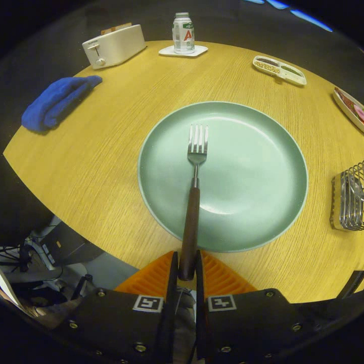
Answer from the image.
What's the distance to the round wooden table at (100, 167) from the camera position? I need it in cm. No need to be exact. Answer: 22
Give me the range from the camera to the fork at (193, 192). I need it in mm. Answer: 173
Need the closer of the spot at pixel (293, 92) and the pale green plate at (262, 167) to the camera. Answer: pale green plate at (262, 167)
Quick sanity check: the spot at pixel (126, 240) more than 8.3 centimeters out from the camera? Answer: yes
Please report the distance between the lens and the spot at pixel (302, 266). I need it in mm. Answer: 147
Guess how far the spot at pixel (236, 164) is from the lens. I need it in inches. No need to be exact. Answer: 8
